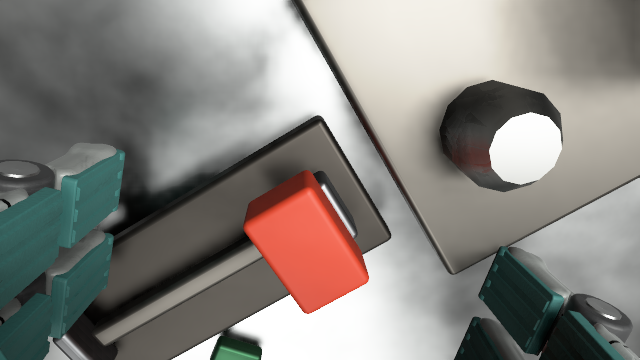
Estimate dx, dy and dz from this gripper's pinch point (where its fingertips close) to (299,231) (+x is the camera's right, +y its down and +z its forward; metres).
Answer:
(0.000, -0.014, -0.026)

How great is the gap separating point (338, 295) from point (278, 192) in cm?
3.4

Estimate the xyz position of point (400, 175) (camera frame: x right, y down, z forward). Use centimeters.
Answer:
(2.4, -0.1, 13.4)

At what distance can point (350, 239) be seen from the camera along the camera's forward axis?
13.2cm

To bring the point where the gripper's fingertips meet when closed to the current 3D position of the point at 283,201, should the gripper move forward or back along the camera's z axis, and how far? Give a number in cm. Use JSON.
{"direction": "back", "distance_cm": 2.8}

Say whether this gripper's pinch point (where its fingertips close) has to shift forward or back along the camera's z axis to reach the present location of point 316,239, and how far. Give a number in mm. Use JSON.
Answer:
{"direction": "back", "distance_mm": 25}

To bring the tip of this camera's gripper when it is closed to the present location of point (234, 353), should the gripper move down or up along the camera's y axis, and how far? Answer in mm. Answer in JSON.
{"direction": "down", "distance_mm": 41}

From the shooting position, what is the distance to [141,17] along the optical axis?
143 mm

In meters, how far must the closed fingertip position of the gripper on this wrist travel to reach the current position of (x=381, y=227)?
0.029

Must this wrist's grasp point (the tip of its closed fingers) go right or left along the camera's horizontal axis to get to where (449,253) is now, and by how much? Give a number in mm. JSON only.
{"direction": "right", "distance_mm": 46}

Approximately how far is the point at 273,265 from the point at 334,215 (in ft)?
0.072

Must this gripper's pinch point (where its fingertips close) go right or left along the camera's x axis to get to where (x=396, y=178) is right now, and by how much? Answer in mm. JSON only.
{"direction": "right", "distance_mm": 28}

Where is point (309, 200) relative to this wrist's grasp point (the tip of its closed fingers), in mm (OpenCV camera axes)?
(2, -22, -29)

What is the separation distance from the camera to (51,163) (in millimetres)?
112

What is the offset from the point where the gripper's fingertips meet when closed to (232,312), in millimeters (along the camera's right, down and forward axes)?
(-26, 20, 15)

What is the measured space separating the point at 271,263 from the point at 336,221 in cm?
2.1

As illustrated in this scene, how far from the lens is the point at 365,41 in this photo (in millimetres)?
121

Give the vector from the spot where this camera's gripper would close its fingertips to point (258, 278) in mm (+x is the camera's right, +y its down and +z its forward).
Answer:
(-17, 7, 12)

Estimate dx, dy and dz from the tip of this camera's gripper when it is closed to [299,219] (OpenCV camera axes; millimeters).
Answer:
(0, -17, -27)

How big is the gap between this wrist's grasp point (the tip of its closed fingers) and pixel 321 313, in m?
0.046
